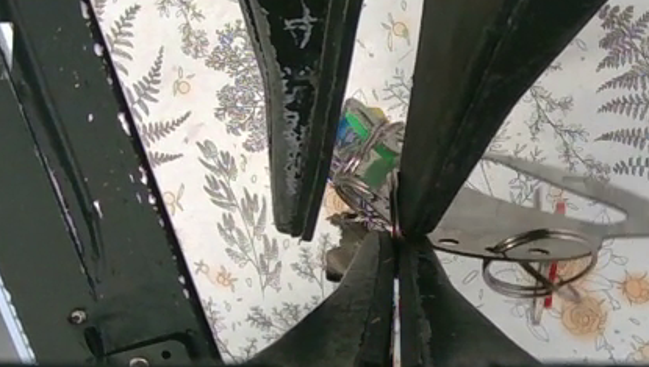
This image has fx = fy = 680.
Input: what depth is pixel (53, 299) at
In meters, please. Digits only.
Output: 0.478
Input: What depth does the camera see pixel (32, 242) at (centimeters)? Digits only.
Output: 47.1
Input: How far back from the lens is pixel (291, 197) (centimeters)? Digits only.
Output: 12.1
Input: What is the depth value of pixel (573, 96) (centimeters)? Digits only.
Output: 40.2
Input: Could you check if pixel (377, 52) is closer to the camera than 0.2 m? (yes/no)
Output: no
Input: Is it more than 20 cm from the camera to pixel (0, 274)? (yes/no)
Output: yes
